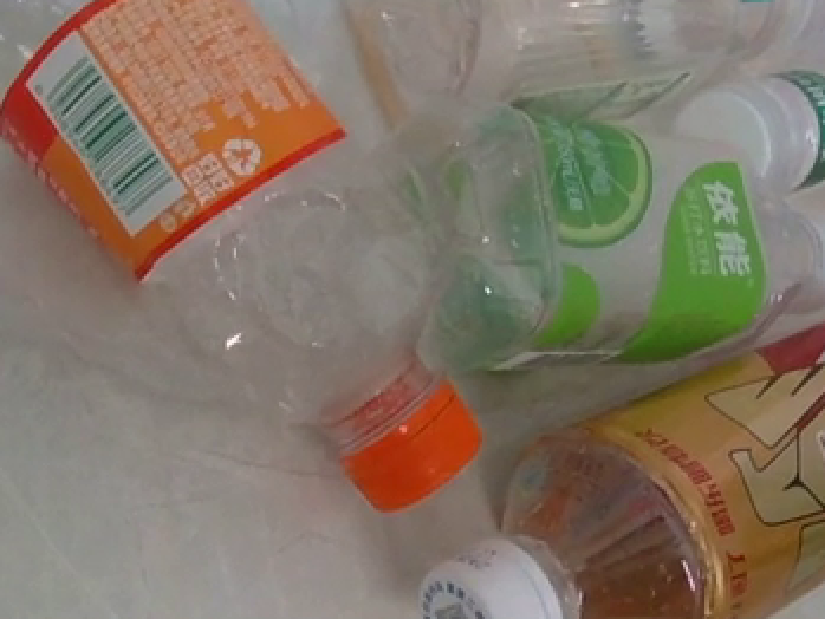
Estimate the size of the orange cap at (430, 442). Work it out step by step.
Actual span: about 2.9 cm
Edge pixels: (364, 494), (469, 413)
Apparent span = sqrt((469 - 364)^2 + (494 - 413)^2) = 133 px
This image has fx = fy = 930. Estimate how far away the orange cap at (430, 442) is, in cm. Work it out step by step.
Distance = focal length * actual span / apparent span = 930 * 2.9 / 133 = 20.3 cm
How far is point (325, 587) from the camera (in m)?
0.22
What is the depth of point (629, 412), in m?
0.22
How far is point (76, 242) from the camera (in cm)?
20.6
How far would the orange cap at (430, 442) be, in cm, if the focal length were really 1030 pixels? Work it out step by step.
Distance = focal length * actual span / apparent span = 1030 * 2.9 / 133 = 22.5 cm
